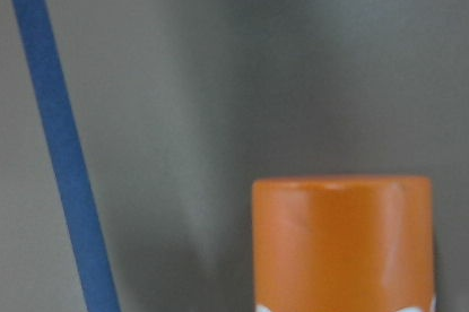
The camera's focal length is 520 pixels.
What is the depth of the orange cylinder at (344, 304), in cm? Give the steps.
Actual size ≈ 4.4 cm
Edge pixels: (255, 307), (434, 302)
Size in pixels = √((434 − 255)² + (307 − 302)²) = 179 px
Distance from the camera = focal length × actual size / size in pixels = 520 × 4.4 / 179 = 12.8 cm
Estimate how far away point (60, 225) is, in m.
0.166
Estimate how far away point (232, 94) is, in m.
0.165
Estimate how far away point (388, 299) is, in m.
0.121
